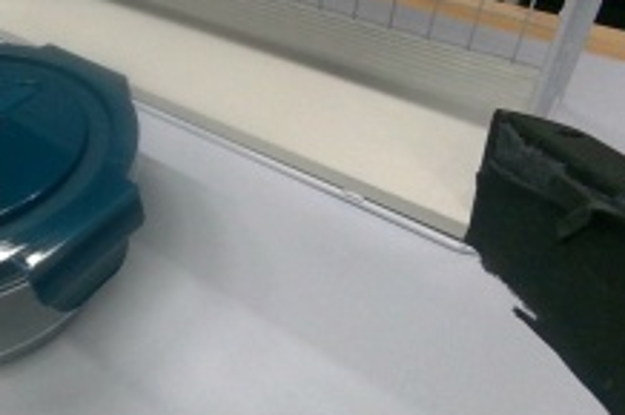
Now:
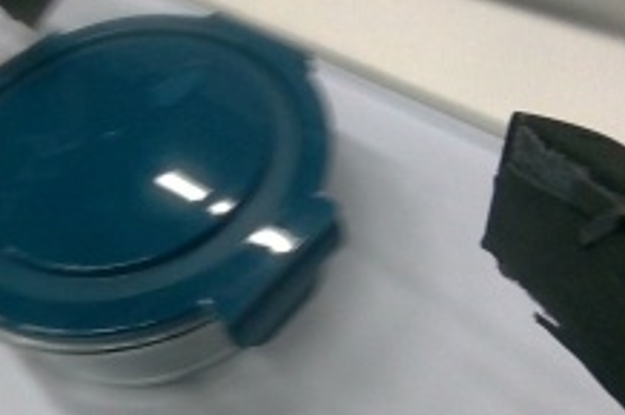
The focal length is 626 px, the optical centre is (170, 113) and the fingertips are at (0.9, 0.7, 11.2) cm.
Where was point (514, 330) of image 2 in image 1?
[293, 317]
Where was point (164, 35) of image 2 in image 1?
[0, 60]
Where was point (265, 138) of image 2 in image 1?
[79, 141]
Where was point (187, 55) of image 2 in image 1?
[19, 76]
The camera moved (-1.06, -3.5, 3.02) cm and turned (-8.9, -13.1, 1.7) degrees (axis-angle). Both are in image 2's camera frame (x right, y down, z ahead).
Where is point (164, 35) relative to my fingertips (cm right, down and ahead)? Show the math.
Same point in image 1: (0, 60)
Lens distortion: small
Corrected for the turn = (0, 60) rotated by (8.9, 13.1, -1.7) degrees = (142, -34)
Shift in y = -34 - 35 = -69 px
Pixels from centre = -34 - 113 = -147 px
Depth = (focal length * move down - pixels from centre * move ahead) / shift = (626 * (-3.5) - (-147) * 3.02) / (-69) = (-2191 - (-443.94)) / (-69) = -1747.06 / (-69) = 25.3 cm
Right of the camera = (x - centre x) * depth / focal length = (164 - 170) * 25.3 / 626 = -0.2 cm
Down from the camera = (y - centre y) * depth / focal length = (35 - 113) * 25.3 / 626 = -3.2 cm
Offset = (right, down, depth) - fingertips = (-0.2, -3.2, 25.3) - (0.9, 0.7, 11.2) = (-1.1, -3.9, 14.1) cm
Between the fingers? no
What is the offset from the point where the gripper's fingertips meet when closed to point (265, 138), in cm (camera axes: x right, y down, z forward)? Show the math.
Same point in image 1: (79, 141)
Lens distortion: small
Corrected for the turn = (79, 141) rotated by (8.9, 13.1, -1.7) degrees = (222, 44)
Shift in y = 44 - 138 = -94 px
Pixels from centre = 44 - 113 = -69 px
Depth = (focal length * move down - pixels from centre * move ahead) / shift = (626 * (-3.5) - (-69) * 3.02) / (-94) = (-2191 - (-208.38)) / (-94) = -1982.62 / (-94) = 21.1 cm
Right of the camera = (x - centre x) * depth / focal length = (265 - 170) * 21.1 / 626 = 3.2 cm
Down from the camera = (y - centre y) * depth / focal length = (138 - 113) * 21.1 / 626 = 0.8 cm
Offset = (right, down, depth) - fingertips = (3.2, 0.8, 21.1) - (0.9, 0.7, 11.2) = (2.3, 0.1, 9.9) cm
Between the fingers? no
